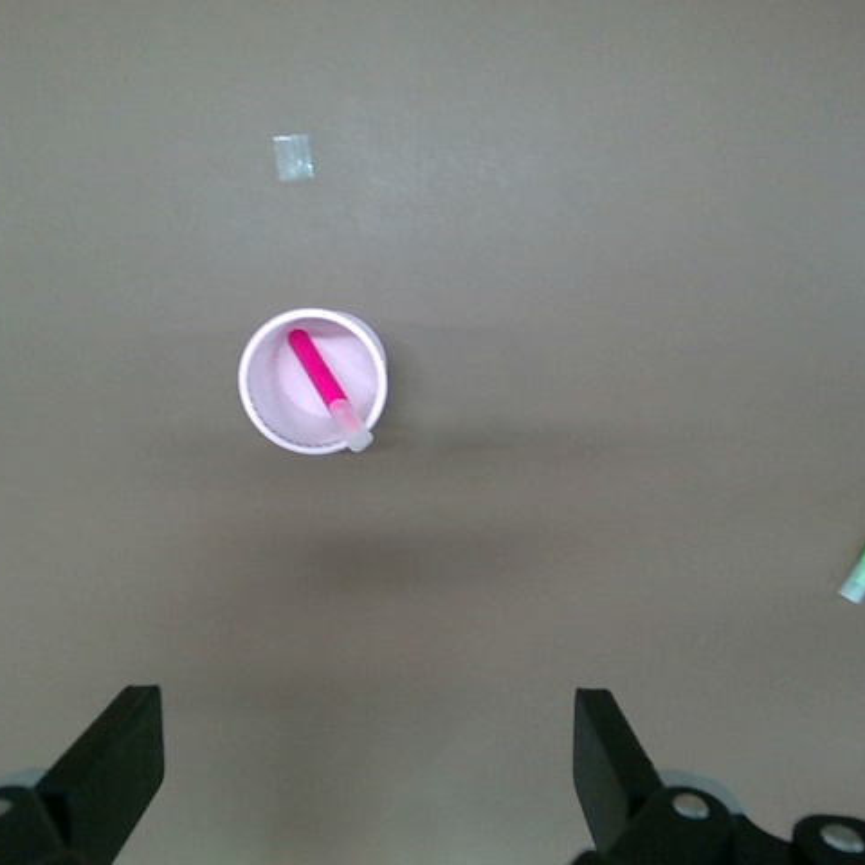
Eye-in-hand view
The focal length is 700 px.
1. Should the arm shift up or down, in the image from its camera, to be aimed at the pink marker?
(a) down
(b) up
(b)
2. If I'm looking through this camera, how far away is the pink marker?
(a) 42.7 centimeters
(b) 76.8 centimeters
(a)
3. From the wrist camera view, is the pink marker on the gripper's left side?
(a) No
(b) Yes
(b)
